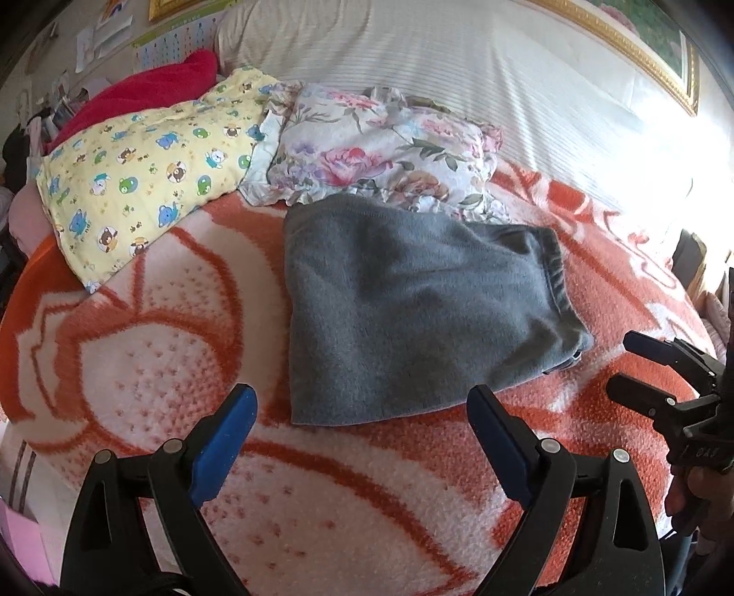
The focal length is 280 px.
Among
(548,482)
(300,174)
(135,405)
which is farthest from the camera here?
(300,174)

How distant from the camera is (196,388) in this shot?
0.702 feet

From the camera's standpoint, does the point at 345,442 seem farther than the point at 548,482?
Yes

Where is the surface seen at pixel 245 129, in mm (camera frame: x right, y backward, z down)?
(-185, -357, -284)

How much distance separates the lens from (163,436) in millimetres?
180

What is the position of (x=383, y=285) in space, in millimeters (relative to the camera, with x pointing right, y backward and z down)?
(19, -246, -19)

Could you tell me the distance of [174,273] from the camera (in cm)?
30.2

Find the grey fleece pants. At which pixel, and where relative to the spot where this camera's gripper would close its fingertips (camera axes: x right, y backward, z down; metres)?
(413, 312), offset (0.044, -0.101, -0.031)

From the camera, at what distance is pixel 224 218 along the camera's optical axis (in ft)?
1.190

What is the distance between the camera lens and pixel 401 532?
162mm

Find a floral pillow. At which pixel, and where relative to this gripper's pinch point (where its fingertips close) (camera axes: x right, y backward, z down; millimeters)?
[381, 151], offset (32, -267, -281)

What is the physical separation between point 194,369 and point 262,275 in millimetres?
134

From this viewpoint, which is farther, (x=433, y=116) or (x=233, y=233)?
(x=433, y=116)

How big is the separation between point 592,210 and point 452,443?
2.264ft

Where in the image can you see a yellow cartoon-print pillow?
(147,184)

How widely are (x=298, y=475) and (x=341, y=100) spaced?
0.544 m

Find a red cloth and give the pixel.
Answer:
[152, 92]

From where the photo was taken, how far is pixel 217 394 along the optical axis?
213 mm

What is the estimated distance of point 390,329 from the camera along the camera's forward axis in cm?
22.4

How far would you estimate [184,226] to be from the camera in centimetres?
32.0

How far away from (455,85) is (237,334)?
22.80 inches
